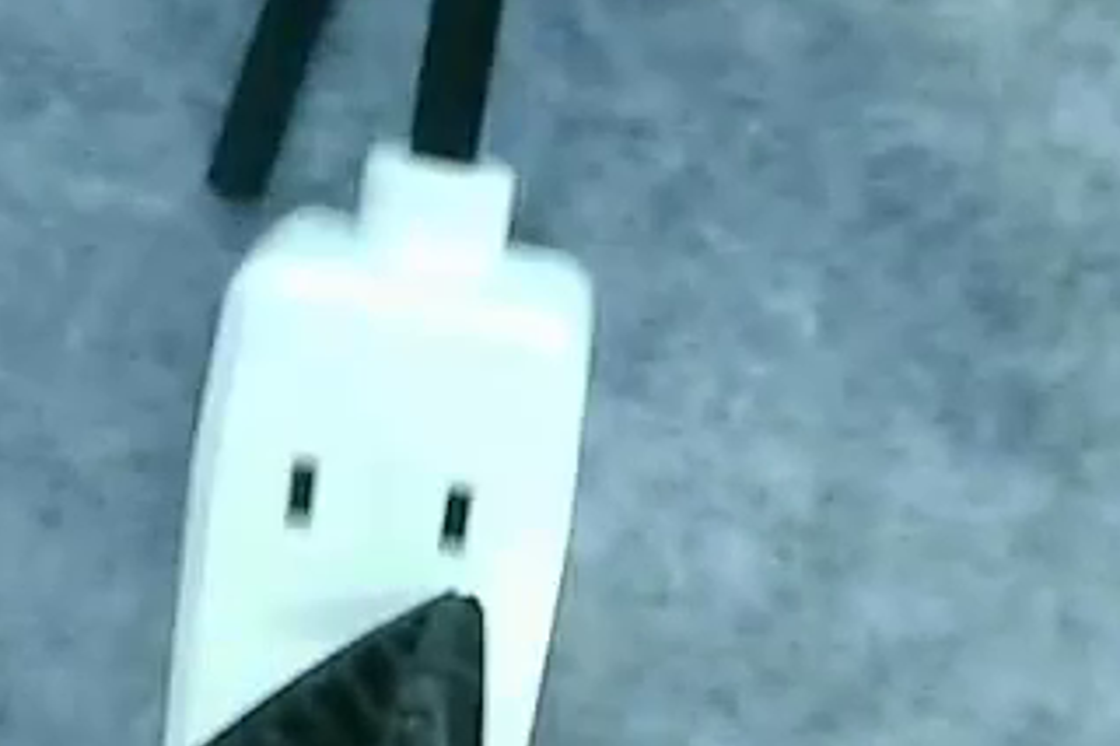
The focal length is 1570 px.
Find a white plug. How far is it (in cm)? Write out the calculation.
Location: (404, 351)
Edge pixels: (197, 447), (571, 520)
Size in pixels = √((571 − 197)² + (520 − 447)²) = 381 px
Real size ≈ 3.0 cm
Depth = focal length × real size ÷ size in pixels = 1570 × 3.0 ÷ 381 = 12.4 cm
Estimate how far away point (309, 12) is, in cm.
13.2
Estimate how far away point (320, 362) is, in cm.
12.1
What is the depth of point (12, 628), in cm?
14.7
